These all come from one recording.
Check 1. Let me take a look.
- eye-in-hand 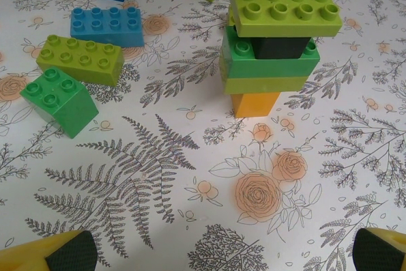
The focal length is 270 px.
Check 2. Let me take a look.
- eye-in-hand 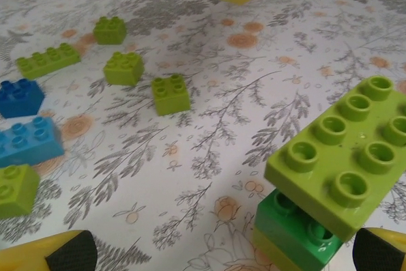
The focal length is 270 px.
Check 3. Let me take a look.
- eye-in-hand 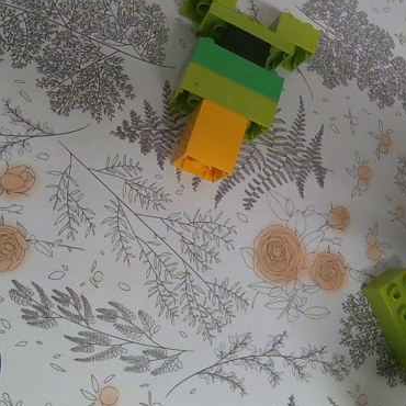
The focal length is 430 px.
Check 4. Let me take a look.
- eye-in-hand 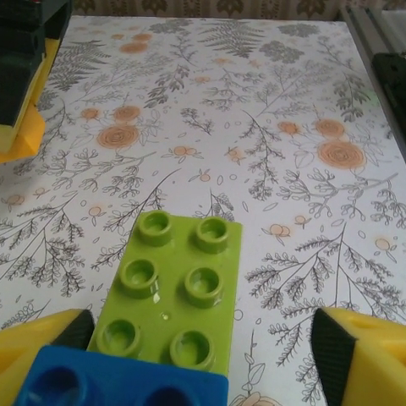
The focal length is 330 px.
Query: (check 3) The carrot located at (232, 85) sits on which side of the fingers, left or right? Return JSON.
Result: {"answer": "right"}
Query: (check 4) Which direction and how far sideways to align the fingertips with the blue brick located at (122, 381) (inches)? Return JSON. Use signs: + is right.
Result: {"right_in": -0.6}
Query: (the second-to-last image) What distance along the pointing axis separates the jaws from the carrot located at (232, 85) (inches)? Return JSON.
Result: {"answer_in": 7.9}
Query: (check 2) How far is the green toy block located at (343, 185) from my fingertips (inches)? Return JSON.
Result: {"answer_in": 1.8}
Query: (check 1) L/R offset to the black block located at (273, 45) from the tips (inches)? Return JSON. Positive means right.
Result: {"right_in": 1.3}
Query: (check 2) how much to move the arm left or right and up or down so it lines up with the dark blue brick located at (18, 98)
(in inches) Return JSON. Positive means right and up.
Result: {"right_in": -7.6, "up_in": 0.1}
